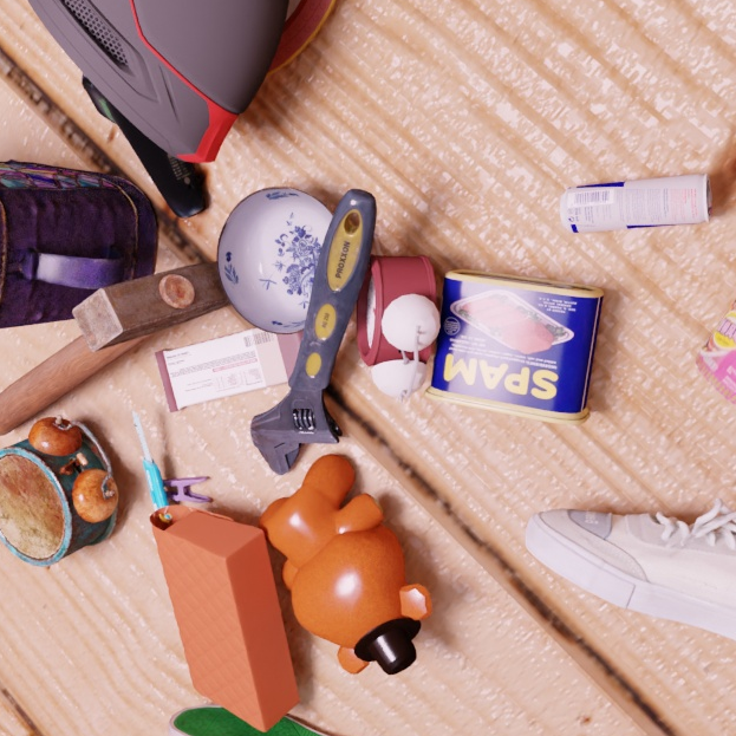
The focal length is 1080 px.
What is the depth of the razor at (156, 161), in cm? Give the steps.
Opposite edges: (85, 78), (189, 217)
True size across the line of sight ≈ 14.6 cm
Apparent size = √((189 - 85)² + (217 - 78)²) = 174 px
Distance from the camera = focal length · true size / apparent size = 1080 · 14.6 / 174 = 90.6 cm
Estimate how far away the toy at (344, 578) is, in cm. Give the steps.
Opposite edges: (304, 476), (412, 664)
True size across the line of sight ≈ 17.1 cm
Apparent size = √((412 - 304)² + (664 - 476)²) = 217 px
Distance from the camera = focal length · true size / apparent size = 1080 · 17.1 / 217 = 85.1 cm
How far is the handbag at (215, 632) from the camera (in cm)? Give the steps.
Opposite edges: (202, 509), (260, 730)
True size across the line of sight ≈ 19.2 cm
Apparent size = √((260 - 202)² + (730 - 509)²) = 228 px
Distance from the camera = focal length · true size / apparent size = 1080 · 19.2 / 228 = 90.9 cm
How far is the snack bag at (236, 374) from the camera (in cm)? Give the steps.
Opposite edges: (161, 379), (299, 345)
True size across the line of sight ≈ 12.0 cm
Apparent size = √((299 - 161)² + (379 - 345)²) = 142 px
Distance from the camera = focal length · true size / apparent size = 1080 · 12.0 / 142 = 91.3 cm
